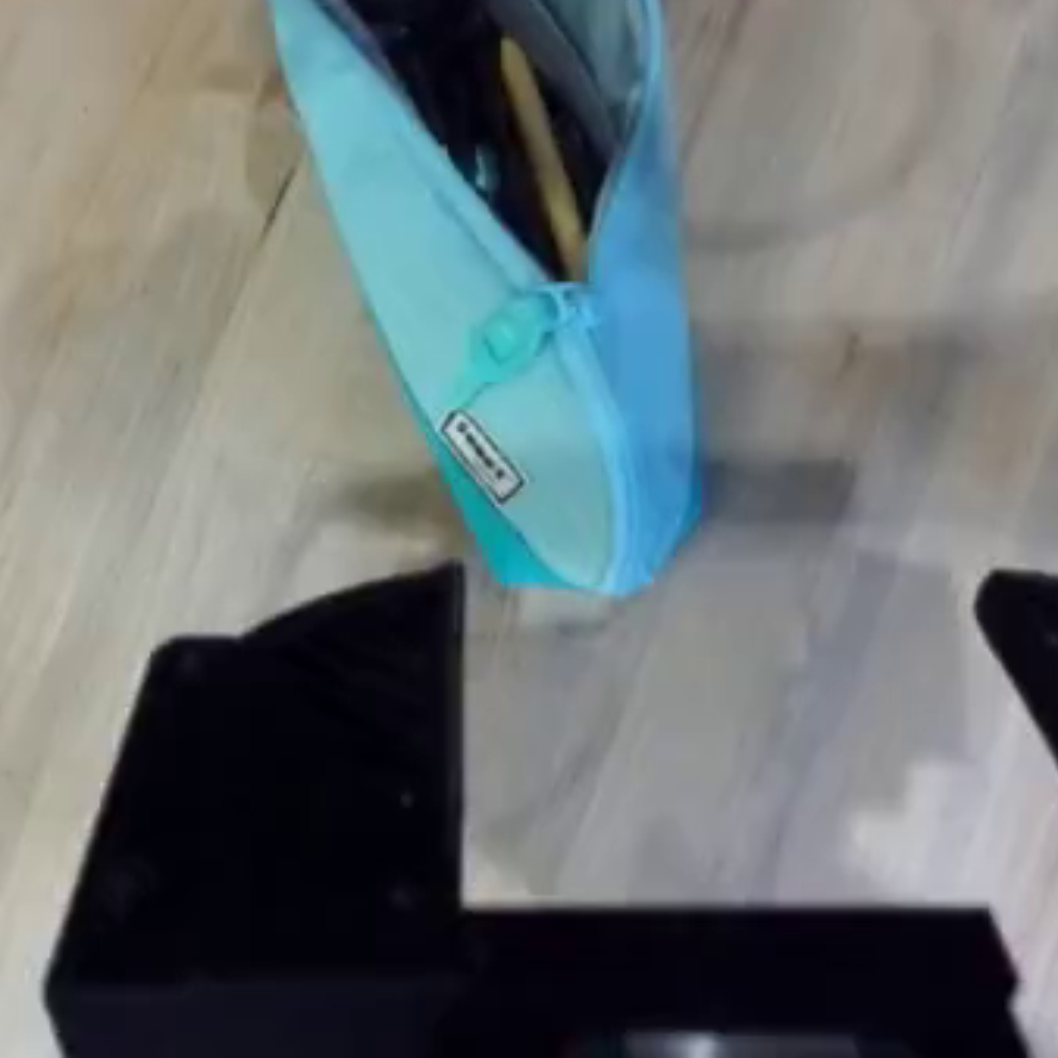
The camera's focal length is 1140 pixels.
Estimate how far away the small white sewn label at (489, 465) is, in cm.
35.1
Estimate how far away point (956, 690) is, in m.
0.38
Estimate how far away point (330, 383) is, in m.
0.41
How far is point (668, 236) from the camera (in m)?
0.33
